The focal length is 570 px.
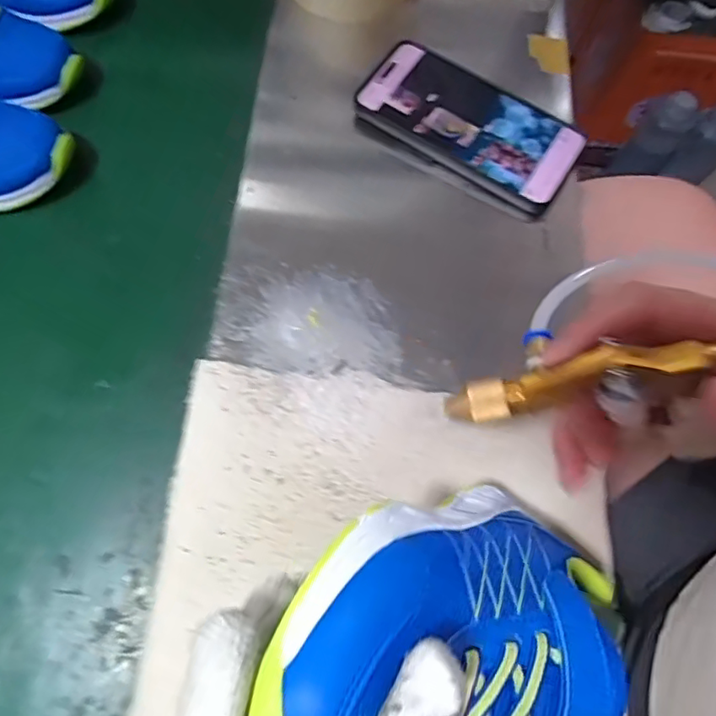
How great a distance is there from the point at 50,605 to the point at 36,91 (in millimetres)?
363

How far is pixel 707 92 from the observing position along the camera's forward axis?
0.944m

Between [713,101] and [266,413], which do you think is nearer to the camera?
[266,413]

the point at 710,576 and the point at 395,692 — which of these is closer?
the point at 395,692

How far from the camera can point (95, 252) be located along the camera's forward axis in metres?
0.408

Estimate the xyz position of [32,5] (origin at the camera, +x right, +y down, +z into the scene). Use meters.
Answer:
(-0.267, -0.289, 0.445)

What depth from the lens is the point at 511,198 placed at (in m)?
0.395

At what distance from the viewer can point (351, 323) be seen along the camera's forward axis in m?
0.365

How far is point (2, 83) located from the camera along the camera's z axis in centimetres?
41.0

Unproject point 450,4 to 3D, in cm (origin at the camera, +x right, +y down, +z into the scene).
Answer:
(7.9, -30.5, 47.6)

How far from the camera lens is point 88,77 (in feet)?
1.494

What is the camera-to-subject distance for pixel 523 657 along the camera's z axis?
193 millimetres

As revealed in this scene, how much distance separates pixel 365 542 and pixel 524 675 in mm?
67

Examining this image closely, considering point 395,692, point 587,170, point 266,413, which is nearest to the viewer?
point 395,692

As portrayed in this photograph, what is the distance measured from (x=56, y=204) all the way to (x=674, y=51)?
92.1 centimetres

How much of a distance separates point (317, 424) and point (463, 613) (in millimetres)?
158

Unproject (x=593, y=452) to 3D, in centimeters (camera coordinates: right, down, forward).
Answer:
(9.5, 3.8, 23.3)

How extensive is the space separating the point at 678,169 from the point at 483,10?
0.746m

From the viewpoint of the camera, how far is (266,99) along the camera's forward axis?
0.694m

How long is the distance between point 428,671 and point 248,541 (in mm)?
176

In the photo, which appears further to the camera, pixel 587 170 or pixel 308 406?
pixel 587 170

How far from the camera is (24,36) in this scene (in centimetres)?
40.9

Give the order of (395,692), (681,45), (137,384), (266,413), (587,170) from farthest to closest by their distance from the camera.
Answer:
(587,170) > (681,45) > (137,384) > (266,413) > (395,692)
